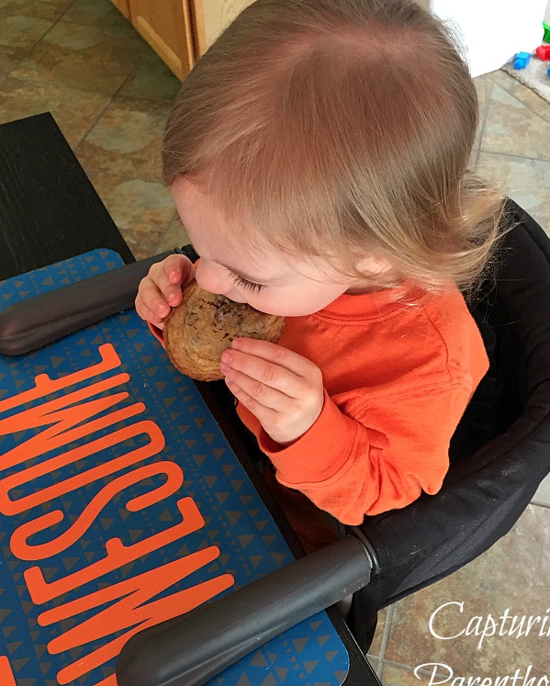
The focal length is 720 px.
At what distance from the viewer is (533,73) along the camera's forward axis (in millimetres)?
2258

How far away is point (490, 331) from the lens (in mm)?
833

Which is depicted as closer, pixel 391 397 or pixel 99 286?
pixel 391 397

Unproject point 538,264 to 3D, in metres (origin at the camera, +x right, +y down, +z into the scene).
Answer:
(0.29, -0.08, 0.78)

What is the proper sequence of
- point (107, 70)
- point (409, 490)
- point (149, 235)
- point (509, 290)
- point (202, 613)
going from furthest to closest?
point (107, 70)
point (149, 235)
point (509, 290)
point (409, 490)
point (202, 613)

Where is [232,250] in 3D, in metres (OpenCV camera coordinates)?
(-0.03, -0.08, 0.60)

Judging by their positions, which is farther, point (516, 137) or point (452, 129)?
point (516, 137)

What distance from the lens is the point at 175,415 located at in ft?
2.53

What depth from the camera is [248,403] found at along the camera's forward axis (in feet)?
2.20

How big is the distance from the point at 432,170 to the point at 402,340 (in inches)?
6.8

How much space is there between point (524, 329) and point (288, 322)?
0.25 metres

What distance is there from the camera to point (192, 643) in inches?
21.4

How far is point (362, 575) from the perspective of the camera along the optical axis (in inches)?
23.7

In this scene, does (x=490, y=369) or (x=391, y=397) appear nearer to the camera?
(x=391, y=397)

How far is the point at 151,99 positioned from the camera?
2260mm

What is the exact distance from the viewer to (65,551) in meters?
0.65

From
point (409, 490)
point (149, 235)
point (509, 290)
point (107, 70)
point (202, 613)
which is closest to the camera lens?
point (202, 613)

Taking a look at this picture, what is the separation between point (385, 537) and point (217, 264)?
281 mm

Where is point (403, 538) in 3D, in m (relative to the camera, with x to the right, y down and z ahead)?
(0.11, 0.17, 0.62)

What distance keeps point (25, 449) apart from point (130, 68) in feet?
6.38

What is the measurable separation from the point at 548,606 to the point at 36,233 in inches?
40.7

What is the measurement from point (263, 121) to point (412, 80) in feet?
0.39

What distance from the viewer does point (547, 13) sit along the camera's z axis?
2.47 m
